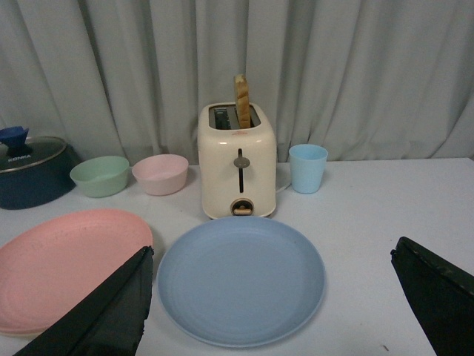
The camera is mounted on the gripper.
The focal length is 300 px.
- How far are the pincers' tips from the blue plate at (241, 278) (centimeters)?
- roughly 33.2 centimeters
